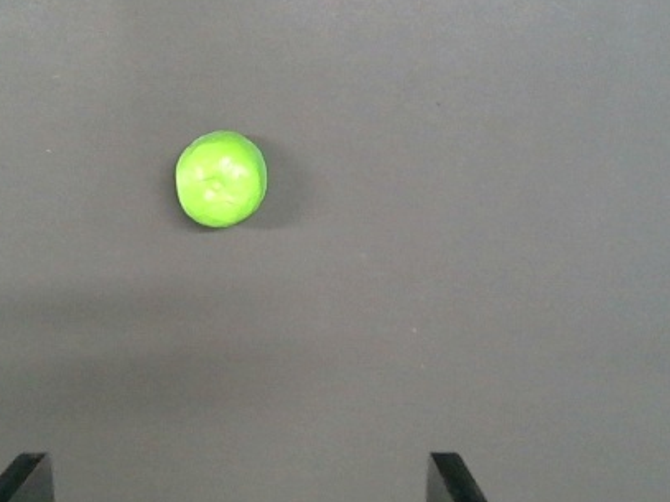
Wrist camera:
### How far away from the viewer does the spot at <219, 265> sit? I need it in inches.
22.6 inches.

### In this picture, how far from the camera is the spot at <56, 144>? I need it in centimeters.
53.5 centimeters.

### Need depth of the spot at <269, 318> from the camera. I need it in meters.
0.591 meters.

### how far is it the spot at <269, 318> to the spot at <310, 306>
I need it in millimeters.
40 millimeters.

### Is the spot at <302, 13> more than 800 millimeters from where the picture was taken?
No.

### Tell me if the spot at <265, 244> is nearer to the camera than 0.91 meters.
Yes.

